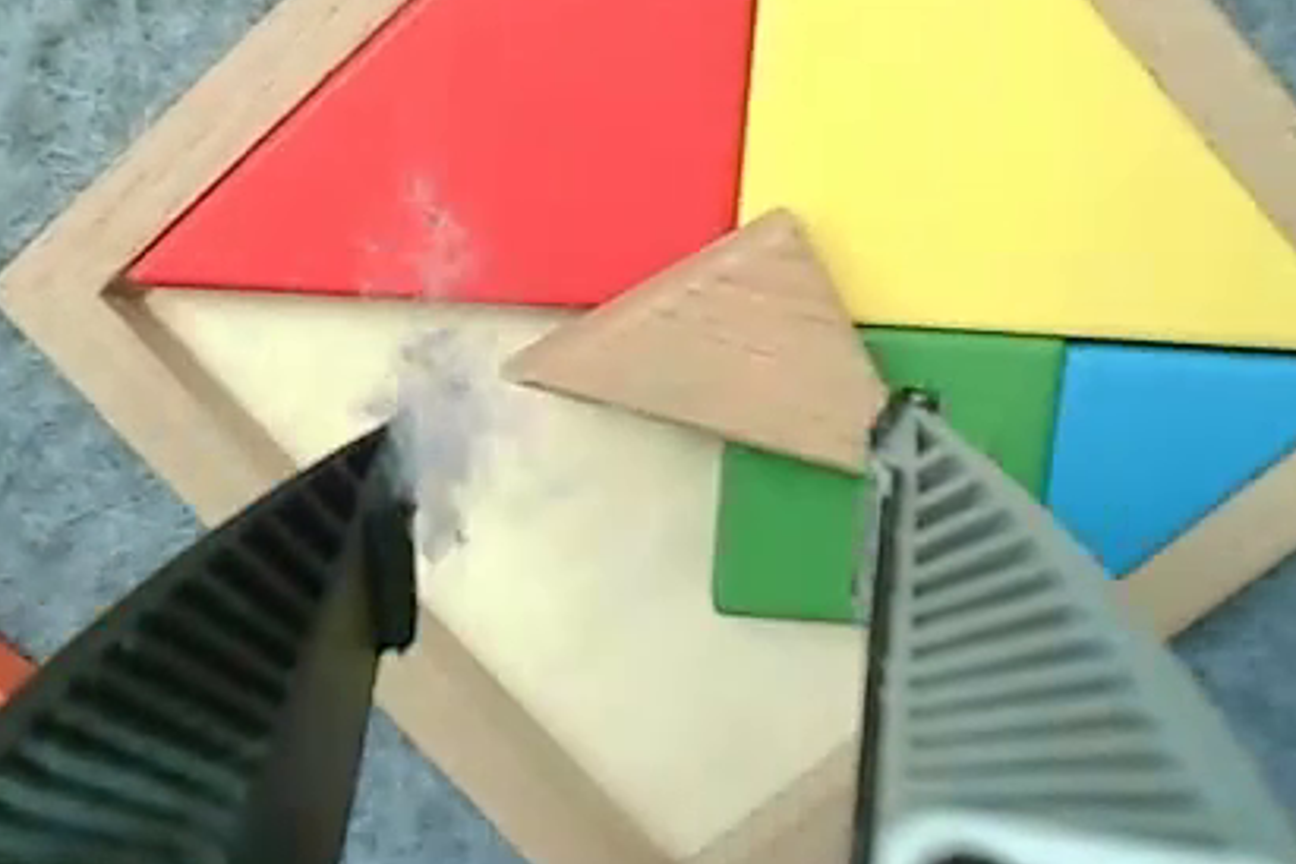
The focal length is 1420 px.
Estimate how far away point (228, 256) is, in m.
0.16
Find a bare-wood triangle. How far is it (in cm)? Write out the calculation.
Pixel: (739, 351)
Opposite edges: (683, 425), (736, 230)
Apparent span = √((736 − 683)² + (425 − 230)²) = 202 px
Physical span ≈ 2.2 cm
Depth = focal length × physical span ÷ apparent span = 1420 × 2.2 ÷ 202 = 15.5 cm
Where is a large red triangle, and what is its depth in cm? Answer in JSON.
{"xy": [528, 67], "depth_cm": 15.3}
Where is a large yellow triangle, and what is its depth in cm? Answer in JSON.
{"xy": [975, 93], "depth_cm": 15.0}
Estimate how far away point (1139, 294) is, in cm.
15.2
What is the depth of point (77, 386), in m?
0.17
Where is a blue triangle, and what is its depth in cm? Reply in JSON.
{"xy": [1190, 446], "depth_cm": 15.5}
